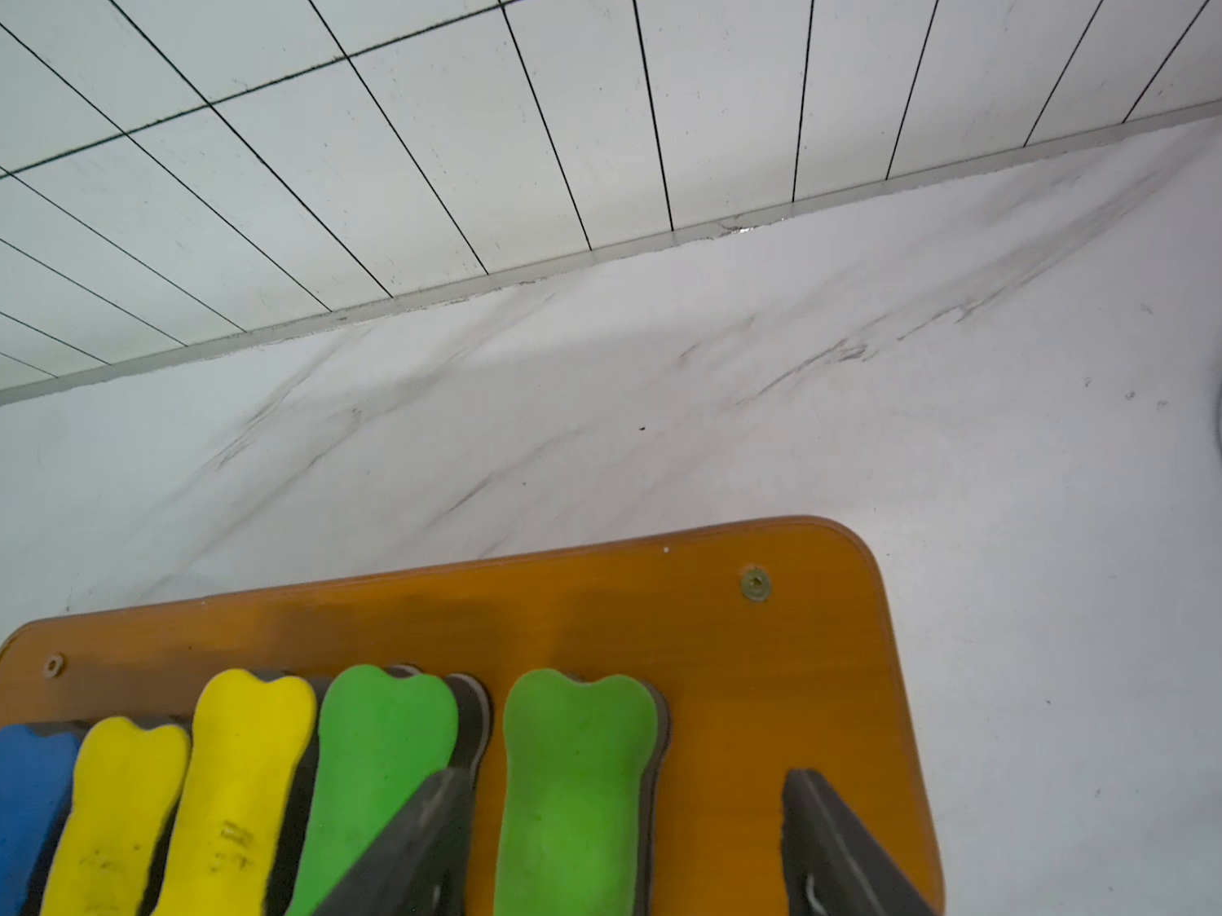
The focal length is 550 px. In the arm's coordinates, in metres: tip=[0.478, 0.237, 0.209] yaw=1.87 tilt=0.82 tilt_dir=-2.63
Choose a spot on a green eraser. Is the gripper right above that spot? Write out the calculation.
Green eraser: at (392, 727)
Where the gripper would land: (654, 778)
Error right in the image ≈ -0.066 m
Error up in the image ≈ 0.008 m
Image right, in the arm's axes = (cos(yaw), sin(yaw)) = (cos(1.87), sin(1.87)) = (-0.295, 0.956)
Image up, in the arm's axes = (-sin(yaw), cos(yaw)) = (-0.956, -0.295)
Move = error right · image right + error up · image up = -0.066 · (-0.295, 0.956) + 0.008 · (-0.956, -0.295) = (0.012, -0.065) m
Goal = tip + move = (0.478, 0.237) + (0.012, -0.065) = (0.490, 0.172) m
Length of the move = √(0.012² + (-0.065)²) = 0.066 m
Lined up (within 0.02 m)? 0.066 ≥ 0.02, so no
